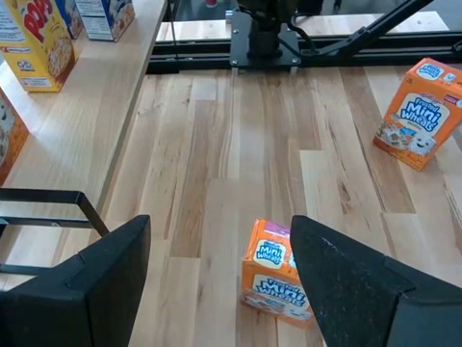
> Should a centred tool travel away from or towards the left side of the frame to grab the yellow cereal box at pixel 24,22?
Towards.
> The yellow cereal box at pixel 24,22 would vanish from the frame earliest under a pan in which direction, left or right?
Right.
